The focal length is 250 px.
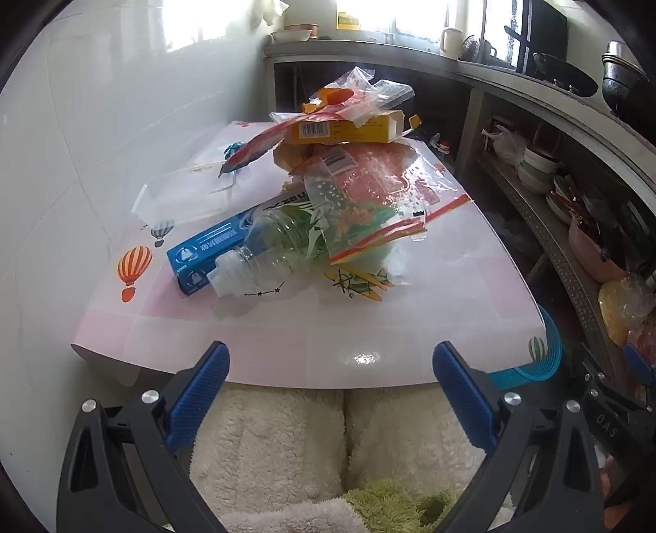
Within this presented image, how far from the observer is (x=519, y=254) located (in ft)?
3.180

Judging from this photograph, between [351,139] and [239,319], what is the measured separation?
0.212 metres

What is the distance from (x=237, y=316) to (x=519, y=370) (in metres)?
0.288

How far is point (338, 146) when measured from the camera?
0.237 m

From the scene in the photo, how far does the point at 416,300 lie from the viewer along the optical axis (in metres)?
0.241

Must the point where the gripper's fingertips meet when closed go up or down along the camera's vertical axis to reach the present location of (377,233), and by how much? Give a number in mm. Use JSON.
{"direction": "up", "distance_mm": 68}

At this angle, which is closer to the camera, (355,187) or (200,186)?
(355,187)

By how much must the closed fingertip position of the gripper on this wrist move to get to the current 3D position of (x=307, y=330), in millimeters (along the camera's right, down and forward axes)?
(-18, 13, 88)

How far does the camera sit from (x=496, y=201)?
111.0 centimetres

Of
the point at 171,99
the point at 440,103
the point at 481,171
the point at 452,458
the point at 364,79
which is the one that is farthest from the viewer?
the point at 440,103

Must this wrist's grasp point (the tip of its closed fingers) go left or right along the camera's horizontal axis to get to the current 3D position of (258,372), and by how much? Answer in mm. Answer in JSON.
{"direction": "left", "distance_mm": 57}

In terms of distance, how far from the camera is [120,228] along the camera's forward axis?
333mm

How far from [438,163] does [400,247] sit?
32.3 cm

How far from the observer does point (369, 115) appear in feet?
0.652

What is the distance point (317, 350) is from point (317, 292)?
6.1 centimetres

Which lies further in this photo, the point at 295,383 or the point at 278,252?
the point at 278,252

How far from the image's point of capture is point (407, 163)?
0.218 meters

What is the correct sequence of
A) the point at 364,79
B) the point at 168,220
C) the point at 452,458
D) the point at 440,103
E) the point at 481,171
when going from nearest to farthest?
the point at 452,458 → the point at 364,79 → the point at 168,220 → the point at 481,171 → the point at 440,103

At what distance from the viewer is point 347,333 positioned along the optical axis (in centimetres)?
21.8

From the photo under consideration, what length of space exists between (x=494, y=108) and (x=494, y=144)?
17.6 cm

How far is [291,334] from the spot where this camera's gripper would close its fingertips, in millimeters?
92

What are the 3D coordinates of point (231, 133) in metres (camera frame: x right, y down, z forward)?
(-0.274, -0.405, 0.589)

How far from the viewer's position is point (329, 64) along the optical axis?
954mm

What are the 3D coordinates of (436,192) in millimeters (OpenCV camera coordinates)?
(94, -72, 196)

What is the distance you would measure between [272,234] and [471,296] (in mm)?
217

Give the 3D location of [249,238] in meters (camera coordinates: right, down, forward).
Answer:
(-0.070, -0.034, 0.215)

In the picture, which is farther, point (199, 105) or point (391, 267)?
point (199, 105)
